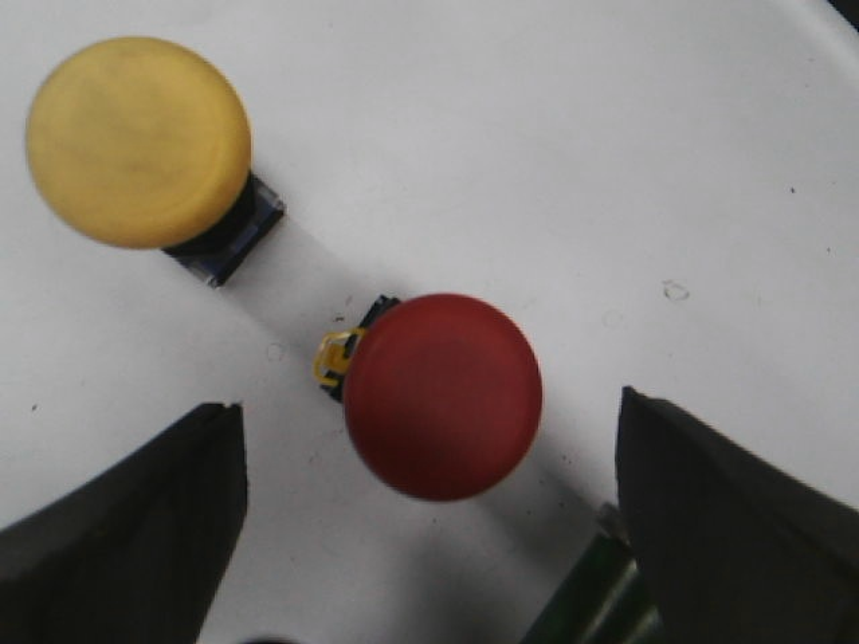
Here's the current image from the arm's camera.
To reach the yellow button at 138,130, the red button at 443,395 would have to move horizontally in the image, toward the left.
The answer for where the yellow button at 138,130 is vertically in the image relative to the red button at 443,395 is up.
